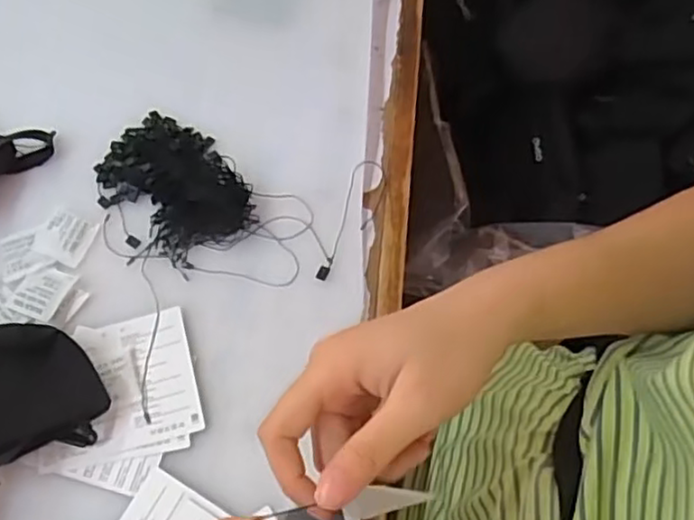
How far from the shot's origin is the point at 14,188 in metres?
0.502

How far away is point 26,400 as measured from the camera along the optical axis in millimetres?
402

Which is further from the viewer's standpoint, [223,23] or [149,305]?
[223,23]

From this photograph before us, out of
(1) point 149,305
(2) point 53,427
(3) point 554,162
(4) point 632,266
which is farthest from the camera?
(3) point 554,162

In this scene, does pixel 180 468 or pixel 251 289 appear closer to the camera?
pixel 180 468

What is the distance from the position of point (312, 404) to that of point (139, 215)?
0.882ft

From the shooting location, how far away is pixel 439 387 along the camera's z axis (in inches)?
11.50

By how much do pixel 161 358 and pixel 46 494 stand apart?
0.112 meters

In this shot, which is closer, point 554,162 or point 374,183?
point 374,183

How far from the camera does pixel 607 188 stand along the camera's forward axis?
2.640 ft

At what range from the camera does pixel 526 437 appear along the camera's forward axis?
40.3 cm

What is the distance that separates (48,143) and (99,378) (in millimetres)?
204

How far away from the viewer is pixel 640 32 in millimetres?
834

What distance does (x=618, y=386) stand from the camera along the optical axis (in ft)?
1.192

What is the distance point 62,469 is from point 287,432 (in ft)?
0.684

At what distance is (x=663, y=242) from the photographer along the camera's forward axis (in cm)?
35.7

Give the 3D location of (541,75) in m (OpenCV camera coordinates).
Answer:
(0.217, -0.210, 0.817)

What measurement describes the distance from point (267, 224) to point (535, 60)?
0.464m

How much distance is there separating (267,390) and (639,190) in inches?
21.06

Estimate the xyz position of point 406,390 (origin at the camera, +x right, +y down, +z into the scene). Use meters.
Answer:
(0.024, 0.055, 0.290)

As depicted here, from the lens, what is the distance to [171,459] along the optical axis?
422 millimetres

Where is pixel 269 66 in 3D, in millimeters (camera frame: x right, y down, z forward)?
(-69, -167, 590)

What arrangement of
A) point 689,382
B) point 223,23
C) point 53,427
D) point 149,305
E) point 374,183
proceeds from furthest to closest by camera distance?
point 223,23
point 374,183
point 149,305
point 53,427
point 689,382
